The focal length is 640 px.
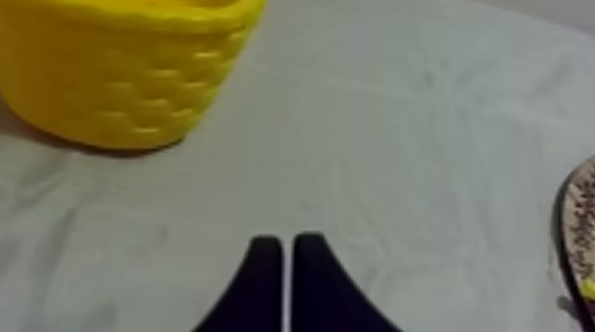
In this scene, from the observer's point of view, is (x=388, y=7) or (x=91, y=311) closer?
(x=91, y=311)

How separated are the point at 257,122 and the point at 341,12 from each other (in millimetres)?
205

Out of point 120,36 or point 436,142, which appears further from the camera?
point 436,142

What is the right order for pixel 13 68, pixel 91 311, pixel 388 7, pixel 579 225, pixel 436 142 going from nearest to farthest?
pixel 91 311
pixel 13 68
pixel 579 225
pixel 436 142
pixel 388 7

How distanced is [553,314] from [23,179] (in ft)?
1.121

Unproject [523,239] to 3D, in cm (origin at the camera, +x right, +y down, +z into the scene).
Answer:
(16.1, 5.3, 43.1)

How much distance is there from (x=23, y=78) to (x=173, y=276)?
146mm

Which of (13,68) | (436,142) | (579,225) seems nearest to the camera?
(13,68)

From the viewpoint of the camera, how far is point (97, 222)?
0.349 m

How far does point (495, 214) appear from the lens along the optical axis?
443 millimetres

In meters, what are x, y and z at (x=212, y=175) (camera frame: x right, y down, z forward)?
(-0.053, 0.006, 0.401)

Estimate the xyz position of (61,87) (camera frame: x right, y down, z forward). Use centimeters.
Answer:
(-13.5, -4.4, 34.5)

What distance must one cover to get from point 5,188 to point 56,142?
0.051 m

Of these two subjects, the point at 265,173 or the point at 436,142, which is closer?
the point at 265,173

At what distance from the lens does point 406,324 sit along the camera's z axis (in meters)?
0.351

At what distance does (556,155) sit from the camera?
0.521 metres

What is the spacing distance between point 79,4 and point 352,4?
370 mm

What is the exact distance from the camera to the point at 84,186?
1.196ft

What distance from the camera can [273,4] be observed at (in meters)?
0.583

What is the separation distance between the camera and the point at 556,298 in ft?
1.297

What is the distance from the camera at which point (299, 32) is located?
0.556 m

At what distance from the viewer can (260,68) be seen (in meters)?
0.502

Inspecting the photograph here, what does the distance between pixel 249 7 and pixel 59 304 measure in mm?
187
